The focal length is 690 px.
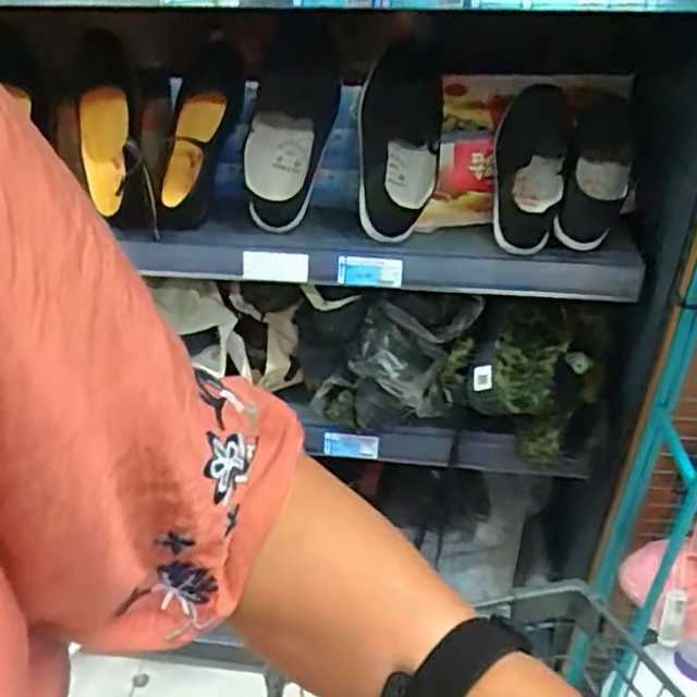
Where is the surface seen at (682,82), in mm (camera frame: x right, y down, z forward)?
(390, -311, 804)

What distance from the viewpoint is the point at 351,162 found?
3.305ft

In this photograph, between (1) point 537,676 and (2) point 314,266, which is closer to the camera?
(1) point 537,676

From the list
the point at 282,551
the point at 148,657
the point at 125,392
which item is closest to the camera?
the point at 125,392

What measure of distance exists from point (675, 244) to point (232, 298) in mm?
631

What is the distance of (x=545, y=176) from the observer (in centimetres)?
87.0

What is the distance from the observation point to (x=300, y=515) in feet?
1.06

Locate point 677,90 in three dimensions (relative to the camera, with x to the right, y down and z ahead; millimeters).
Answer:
(392, -306, 818)

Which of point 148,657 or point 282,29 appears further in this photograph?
point 148,657

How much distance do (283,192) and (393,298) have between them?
0.22m

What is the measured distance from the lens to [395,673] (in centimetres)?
27.9

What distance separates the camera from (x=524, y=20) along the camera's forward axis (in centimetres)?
73.3

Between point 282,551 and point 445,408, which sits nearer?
point 282,551

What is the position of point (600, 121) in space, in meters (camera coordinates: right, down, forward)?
(0.368, -0.332, 1.005)

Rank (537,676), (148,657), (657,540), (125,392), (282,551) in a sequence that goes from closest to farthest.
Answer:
1. (125,392)
2. (537,676)
3. (282,551)
4. (657,540)
5. (148,657)

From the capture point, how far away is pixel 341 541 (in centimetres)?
31.1

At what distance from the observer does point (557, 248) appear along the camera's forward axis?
0.83 m

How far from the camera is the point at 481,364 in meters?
0.93

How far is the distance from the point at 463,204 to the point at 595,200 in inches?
7.27

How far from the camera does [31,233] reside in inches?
7.39

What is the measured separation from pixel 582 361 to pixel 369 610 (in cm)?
69.0

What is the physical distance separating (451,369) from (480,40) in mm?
426

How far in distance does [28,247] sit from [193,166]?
2.509 feet
